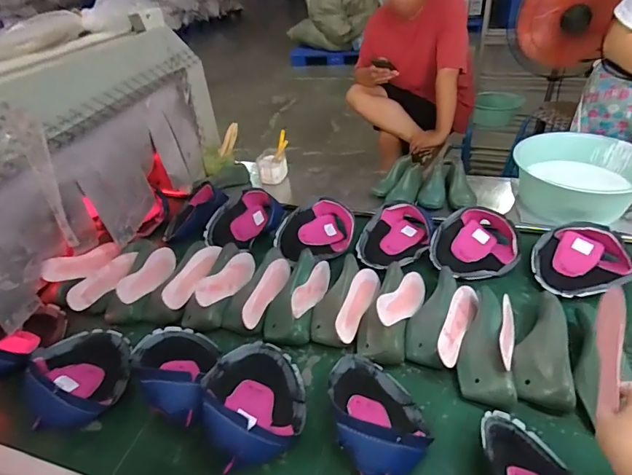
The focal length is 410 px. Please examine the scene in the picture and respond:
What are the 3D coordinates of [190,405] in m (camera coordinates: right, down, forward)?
(-0.200, 0.267, 0.652)

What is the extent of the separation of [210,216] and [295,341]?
46.7cm

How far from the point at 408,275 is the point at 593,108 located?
779 mm

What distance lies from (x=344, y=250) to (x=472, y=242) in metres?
0.31

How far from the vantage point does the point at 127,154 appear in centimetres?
101.1

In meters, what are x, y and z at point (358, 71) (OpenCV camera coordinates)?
(0.212, -0.826, 2.039)

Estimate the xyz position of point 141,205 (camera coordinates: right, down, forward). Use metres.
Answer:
(-0.463, -0.086, 1.086)

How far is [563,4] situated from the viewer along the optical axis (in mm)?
1846

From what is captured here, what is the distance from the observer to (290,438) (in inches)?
25.53

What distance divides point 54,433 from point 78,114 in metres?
0.63

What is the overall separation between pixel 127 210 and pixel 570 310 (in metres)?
1.01

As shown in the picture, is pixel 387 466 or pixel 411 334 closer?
pixel 387 466

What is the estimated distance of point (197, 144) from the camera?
4.287 feet

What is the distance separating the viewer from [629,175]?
1071 millimetres

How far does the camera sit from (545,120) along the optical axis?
69.95 inches

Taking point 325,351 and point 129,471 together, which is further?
point 325,351

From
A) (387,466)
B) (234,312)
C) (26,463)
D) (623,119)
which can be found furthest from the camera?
(623,119)

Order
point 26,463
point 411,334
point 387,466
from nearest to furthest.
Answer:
1. point 387,466
2. point 26,463
3. point 411,334

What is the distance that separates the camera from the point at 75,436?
66.3cm

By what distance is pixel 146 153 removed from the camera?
1102 millimetres

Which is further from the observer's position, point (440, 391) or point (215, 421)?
point (440, 391)

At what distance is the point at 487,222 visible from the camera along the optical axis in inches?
39.30

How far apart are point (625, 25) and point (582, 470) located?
96.2cm
